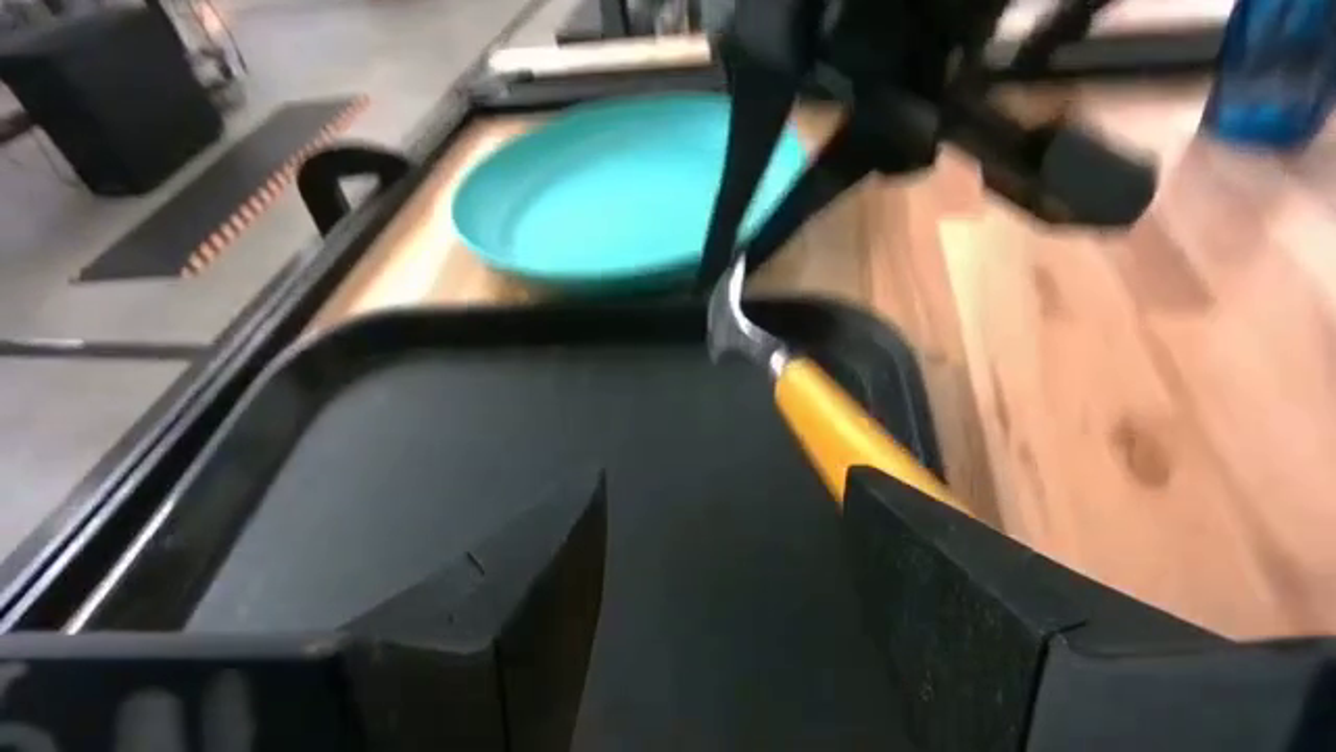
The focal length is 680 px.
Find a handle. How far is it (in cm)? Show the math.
Pixel: (842, 437)
Endpoints: (830, 489), (884, 431)
Span in the image = √((884 - 830)² + (489 - 431)²) = 79 px
Real span ≈ 1.5 cm
Depth = focal length · real span / span in the image = 680 · 1.5 / 79 = 12.9 cm
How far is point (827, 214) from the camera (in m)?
0.466
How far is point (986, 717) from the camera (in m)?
0.068
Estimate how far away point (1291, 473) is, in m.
0.281
